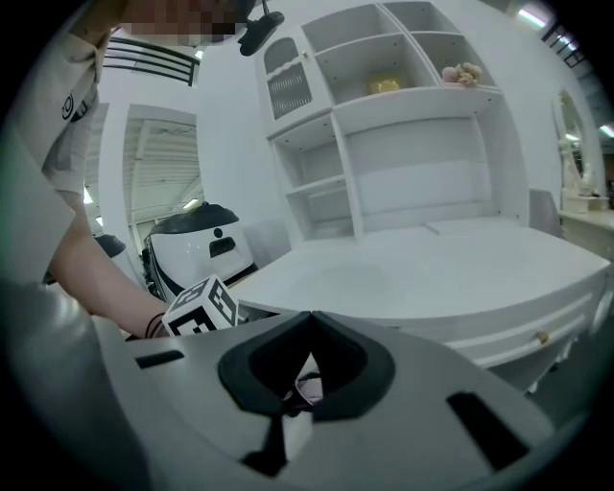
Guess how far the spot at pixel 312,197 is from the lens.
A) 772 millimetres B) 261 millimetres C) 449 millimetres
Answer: A
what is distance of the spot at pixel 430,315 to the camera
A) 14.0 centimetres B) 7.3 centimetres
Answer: A
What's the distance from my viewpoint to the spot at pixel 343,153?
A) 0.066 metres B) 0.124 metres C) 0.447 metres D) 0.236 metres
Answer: C
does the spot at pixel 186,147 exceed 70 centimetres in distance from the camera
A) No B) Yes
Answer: B
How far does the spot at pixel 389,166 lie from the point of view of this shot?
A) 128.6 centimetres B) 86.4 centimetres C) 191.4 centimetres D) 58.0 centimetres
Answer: D
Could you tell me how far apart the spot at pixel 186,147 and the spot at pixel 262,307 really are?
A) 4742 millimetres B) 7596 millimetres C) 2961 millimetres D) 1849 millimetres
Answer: C
